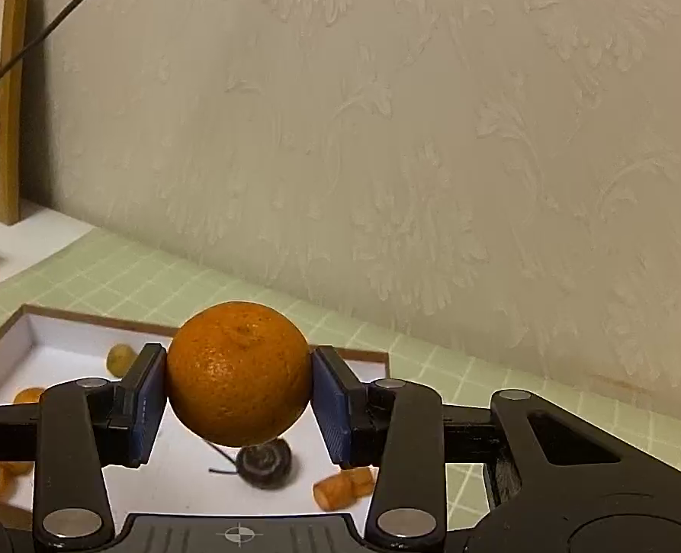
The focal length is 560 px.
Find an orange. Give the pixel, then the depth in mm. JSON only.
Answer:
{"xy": [239, 374], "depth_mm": 128}

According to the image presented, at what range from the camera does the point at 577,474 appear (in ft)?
0.232

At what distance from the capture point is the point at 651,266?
461mm

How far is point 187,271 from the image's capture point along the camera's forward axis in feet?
2.058

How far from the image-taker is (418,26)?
1.527ft

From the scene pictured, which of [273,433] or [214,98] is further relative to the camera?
[214,98]

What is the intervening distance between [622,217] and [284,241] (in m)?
0.351

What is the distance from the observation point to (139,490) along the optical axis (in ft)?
1.202

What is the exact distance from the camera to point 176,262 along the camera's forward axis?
0.640 metres

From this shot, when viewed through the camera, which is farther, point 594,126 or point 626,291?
point 626,291

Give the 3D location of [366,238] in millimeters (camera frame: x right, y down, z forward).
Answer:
(26, -38, 575)

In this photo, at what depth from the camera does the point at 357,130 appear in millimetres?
532

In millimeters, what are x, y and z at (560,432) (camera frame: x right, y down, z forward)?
(36, 26, 86)

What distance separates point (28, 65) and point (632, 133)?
0.758m

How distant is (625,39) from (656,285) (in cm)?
21.4

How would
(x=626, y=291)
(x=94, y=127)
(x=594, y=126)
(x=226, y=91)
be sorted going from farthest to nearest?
(x=94, y=127) > (x=226, y=91) > (x=626, y=291) > (x=594, y=126)

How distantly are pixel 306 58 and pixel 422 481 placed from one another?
1.663ft

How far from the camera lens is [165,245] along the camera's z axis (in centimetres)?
70.1
